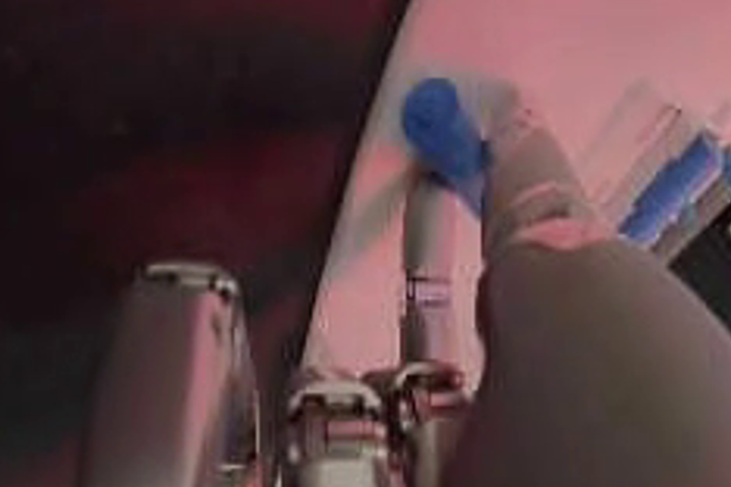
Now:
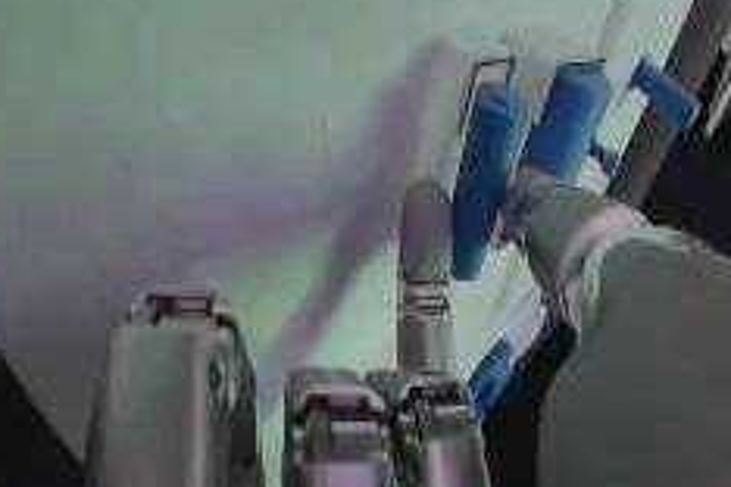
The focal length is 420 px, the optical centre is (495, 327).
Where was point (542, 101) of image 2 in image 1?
[680, 148]
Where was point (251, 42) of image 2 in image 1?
[586, 28]
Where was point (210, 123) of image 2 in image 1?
[546, 59]
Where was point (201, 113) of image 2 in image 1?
[547, 51]
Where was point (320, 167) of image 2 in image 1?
[564, 122]
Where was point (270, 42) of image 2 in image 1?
[591, 34]
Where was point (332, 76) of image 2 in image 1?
[599, 72]
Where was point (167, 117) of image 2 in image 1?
[535, 40]
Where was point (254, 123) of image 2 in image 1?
[559, 74]
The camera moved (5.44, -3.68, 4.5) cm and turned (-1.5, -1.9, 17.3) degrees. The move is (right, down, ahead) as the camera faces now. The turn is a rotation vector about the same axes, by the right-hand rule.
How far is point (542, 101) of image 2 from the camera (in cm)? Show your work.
Match in image 1: (680, 148)
Lens distortion: too large to triangulate
Depth by eye ≈ 13.7 cm
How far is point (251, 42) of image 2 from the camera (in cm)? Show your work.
Match in image 1: (586, 28)
Lens distortion: too large to triangulate
Depth by eye ≈ 6.5 cm
